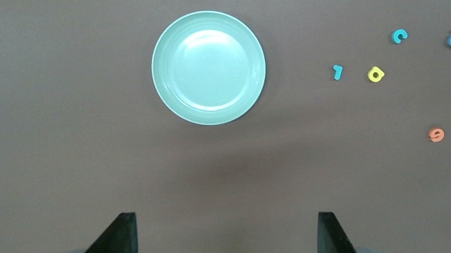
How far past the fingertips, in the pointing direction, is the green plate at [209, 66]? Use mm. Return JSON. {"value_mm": 394}
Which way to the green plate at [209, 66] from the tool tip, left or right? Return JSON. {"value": "left"}
